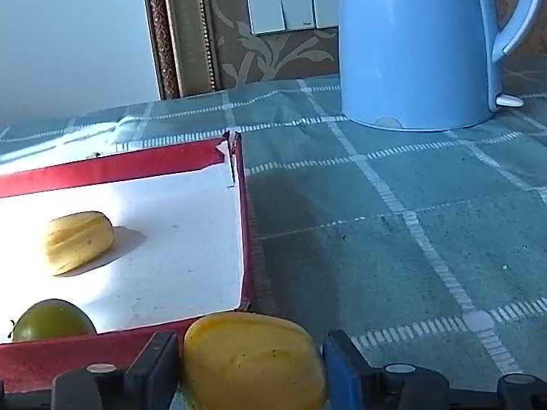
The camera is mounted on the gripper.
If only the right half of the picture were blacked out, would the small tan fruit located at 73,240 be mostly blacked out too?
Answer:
no
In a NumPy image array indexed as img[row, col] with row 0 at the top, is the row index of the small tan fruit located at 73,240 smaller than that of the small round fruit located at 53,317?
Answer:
yes
